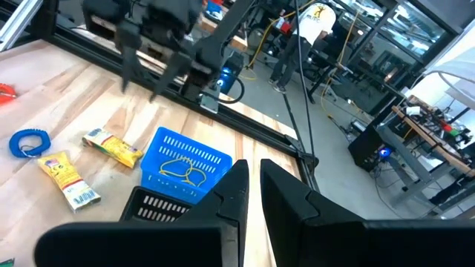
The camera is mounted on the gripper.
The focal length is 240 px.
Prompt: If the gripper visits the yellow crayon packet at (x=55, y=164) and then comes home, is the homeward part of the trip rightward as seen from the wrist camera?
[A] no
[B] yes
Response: [B]

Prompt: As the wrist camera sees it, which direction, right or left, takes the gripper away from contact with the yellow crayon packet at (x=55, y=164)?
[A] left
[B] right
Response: [B]

